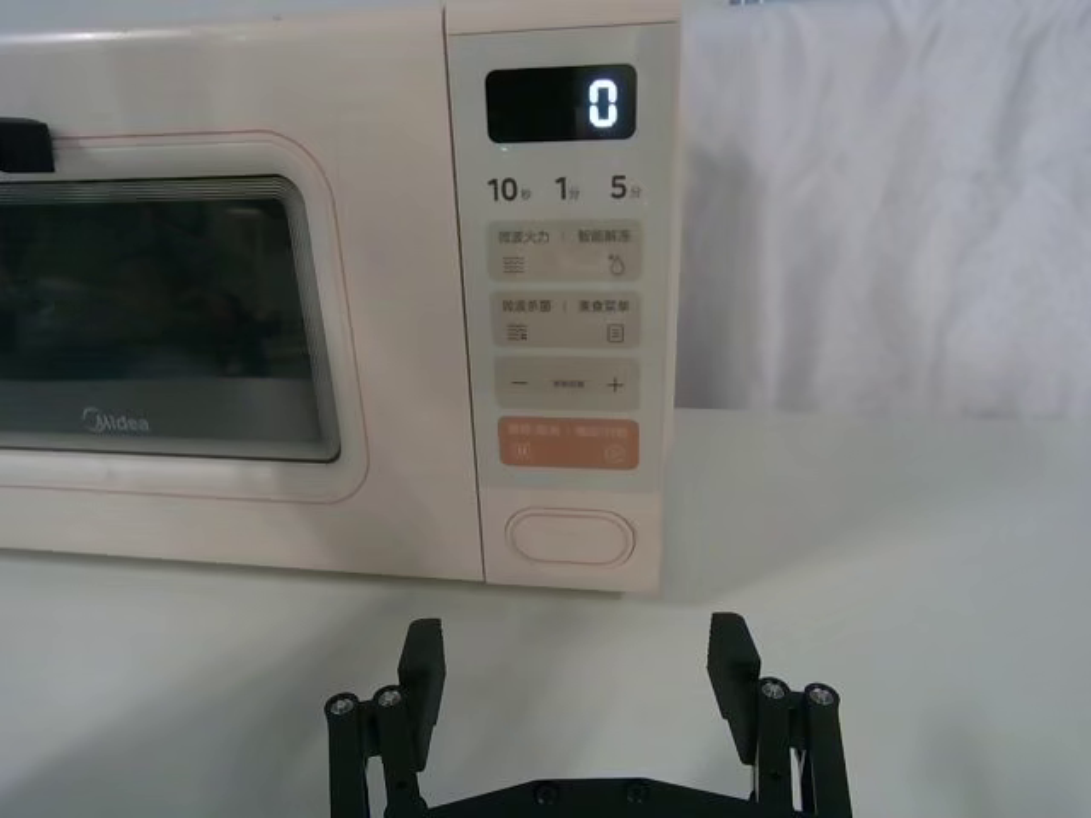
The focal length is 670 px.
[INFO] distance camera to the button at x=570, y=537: 0.299 m
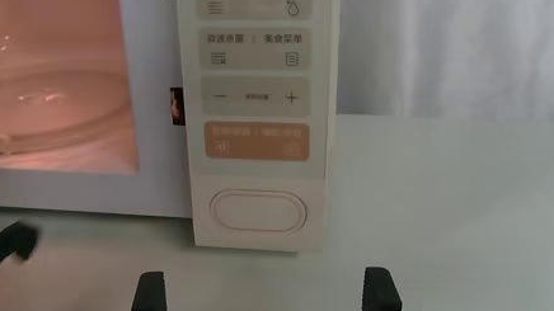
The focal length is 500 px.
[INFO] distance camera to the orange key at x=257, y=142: 0.281 m
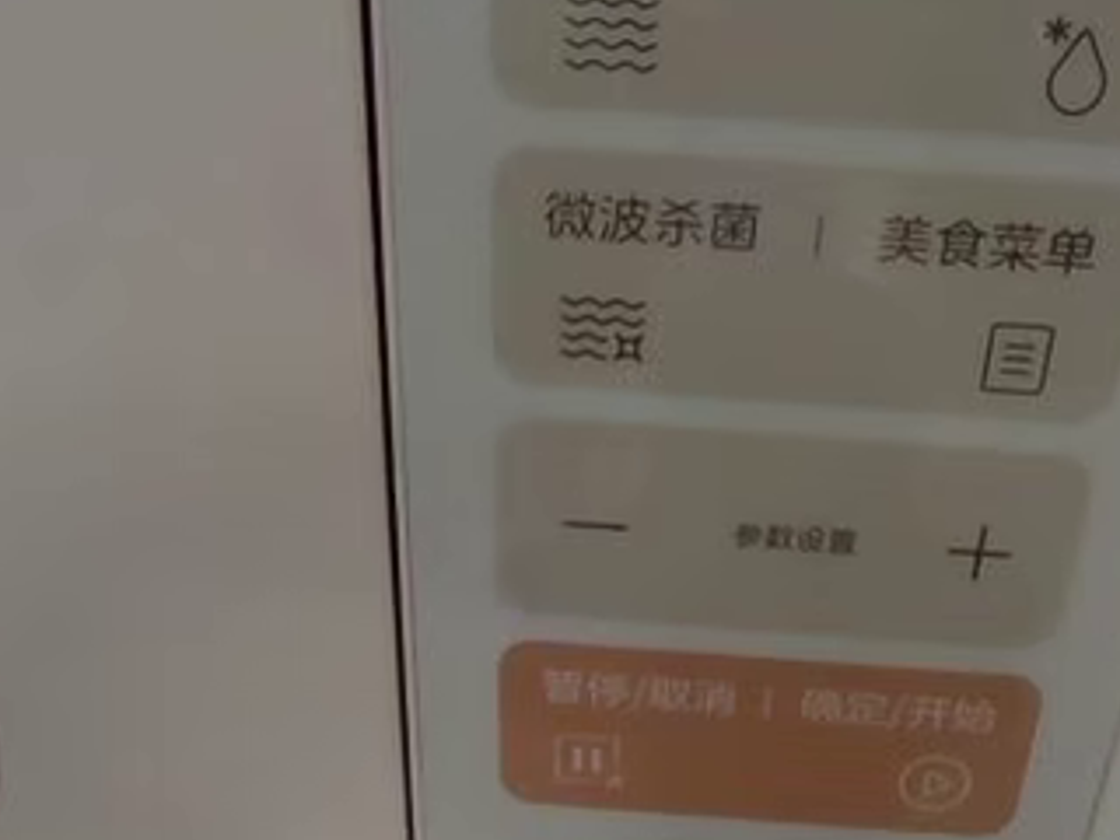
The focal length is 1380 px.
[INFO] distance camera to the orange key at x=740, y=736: 0.153 m
